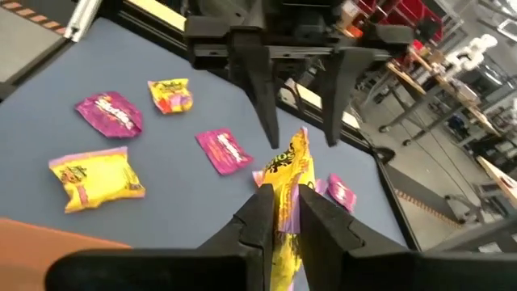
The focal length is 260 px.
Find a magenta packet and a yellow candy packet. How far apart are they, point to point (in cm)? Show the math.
Magenta packet: pixel (114, 116), depth ≈ 34.9 cm
Yellow candy packet: pixel (95, 174), depth ≈ 27.6 cm
Offset across the image ≈ 7.3 cm
Depth offset = 34.9 - 27.6 = 7.3 cm
Straight-line distance = √(offset across the image² + depth offset²) = √(7.3² + 7.3²) = 10.3 cm
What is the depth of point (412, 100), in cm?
388.5
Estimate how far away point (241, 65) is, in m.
0.202
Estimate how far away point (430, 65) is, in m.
3.402
